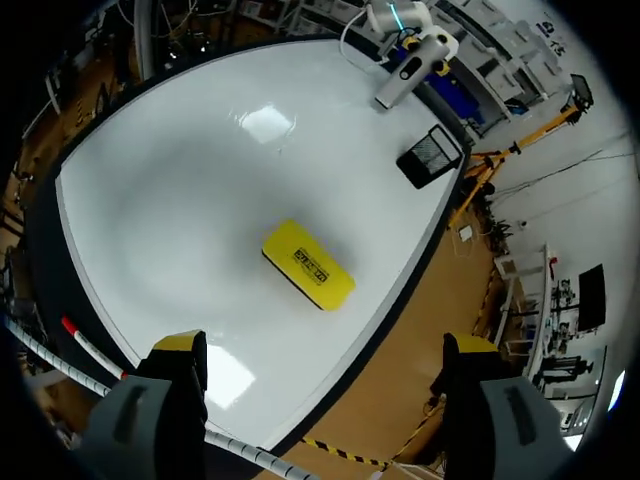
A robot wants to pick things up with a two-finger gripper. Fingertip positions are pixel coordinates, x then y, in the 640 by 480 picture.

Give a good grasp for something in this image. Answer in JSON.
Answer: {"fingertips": [[272, 282], [335, 254]]}

